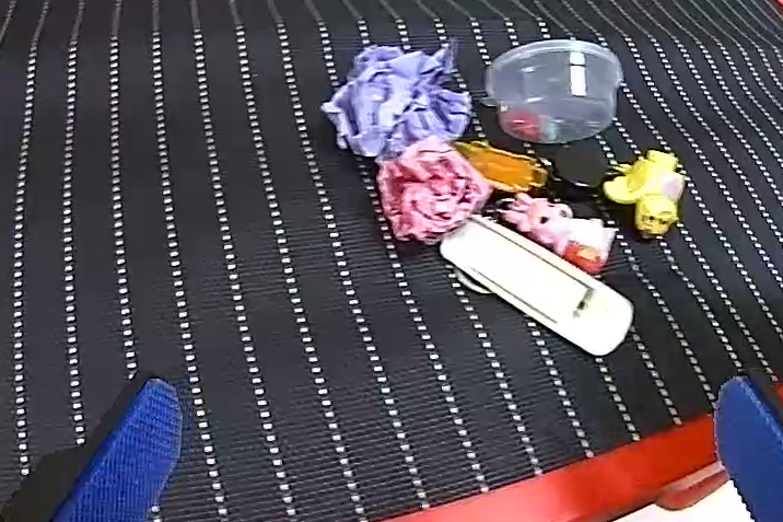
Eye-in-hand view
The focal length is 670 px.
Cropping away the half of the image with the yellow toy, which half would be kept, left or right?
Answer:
left
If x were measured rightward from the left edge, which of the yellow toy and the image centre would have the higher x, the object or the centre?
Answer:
the object
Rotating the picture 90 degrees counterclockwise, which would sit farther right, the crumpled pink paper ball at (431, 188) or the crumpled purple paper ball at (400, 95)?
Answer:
the crumpled pink paper ball
